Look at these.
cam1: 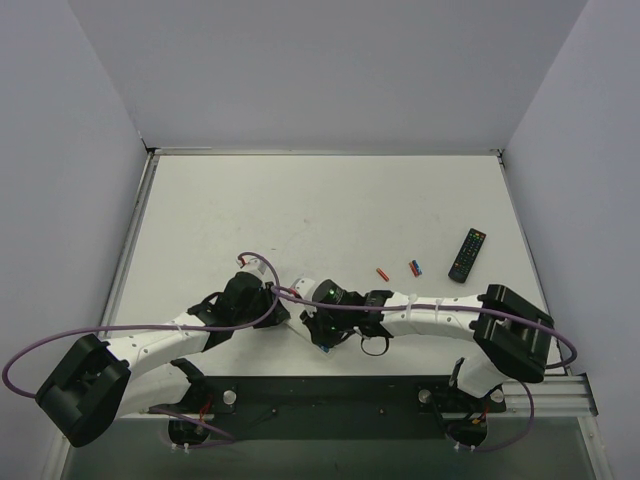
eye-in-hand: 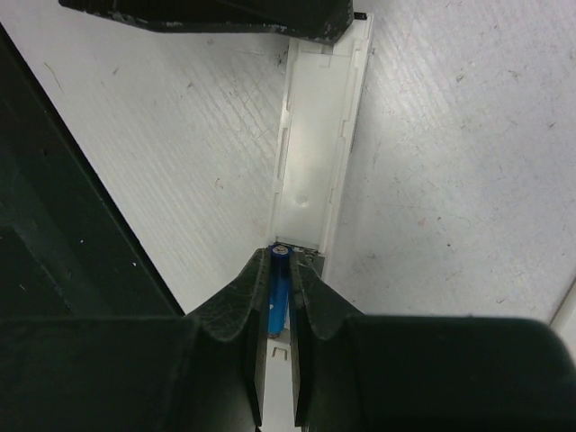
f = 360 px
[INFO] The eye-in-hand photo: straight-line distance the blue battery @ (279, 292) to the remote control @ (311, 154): 60 mm
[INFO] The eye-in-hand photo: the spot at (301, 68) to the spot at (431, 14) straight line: 54 mm
